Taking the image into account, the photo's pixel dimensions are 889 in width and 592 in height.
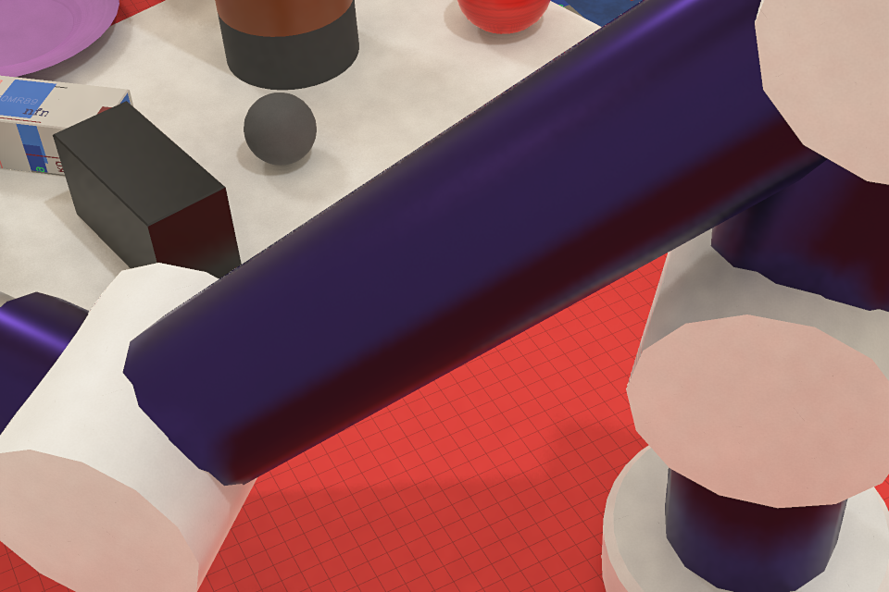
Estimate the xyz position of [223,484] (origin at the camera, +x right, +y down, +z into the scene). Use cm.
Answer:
(-8.2, 7.0, 50.9)

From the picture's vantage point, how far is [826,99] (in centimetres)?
36.7

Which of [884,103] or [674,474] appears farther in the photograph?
[674,474]

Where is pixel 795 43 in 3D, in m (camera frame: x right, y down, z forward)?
(0.091, -0.066, 0.359)

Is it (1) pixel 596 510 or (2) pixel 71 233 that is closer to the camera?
(1) pixel 596 510

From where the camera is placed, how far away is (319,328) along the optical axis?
0.45 meters

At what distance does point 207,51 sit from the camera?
916 mm

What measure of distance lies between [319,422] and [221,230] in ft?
0.90

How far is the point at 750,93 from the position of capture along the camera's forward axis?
378 mm

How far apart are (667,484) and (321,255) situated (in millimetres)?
199

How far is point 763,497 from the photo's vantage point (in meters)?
0.48

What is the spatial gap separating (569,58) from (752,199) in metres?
0.07

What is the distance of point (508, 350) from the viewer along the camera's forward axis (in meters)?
0.70

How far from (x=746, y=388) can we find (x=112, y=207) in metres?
0.40

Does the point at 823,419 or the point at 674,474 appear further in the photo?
the point at 674,474

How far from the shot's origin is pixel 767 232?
1.414 feet

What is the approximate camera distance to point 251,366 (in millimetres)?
469

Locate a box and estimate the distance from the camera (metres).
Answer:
(146,193), 0.715 metres
